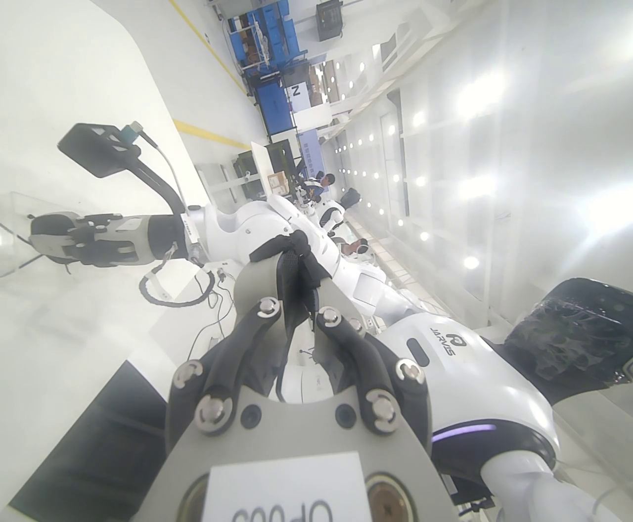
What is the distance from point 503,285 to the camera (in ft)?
12.03

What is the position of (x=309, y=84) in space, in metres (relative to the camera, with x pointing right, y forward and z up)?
(0.121, 5.548, 4.389)

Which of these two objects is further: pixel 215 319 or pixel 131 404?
pixel 215 319

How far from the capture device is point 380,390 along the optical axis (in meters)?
0.07

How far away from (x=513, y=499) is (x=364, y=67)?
24.385ft

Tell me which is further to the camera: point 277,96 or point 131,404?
point 277,96

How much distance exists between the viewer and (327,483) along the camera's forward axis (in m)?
0.05

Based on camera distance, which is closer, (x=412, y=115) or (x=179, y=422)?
(x=179, y=422)

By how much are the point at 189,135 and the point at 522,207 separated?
14.314 ft

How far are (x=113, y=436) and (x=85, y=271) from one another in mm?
573

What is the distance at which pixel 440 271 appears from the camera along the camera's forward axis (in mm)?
4955

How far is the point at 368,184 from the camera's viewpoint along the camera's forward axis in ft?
21.70

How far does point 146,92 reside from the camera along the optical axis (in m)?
0.57

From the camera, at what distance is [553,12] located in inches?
96.50

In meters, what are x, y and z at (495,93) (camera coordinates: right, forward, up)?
(2.739, 3.165, 2.384)

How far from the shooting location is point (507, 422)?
0.35 m

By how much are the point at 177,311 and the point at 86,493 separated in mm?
957
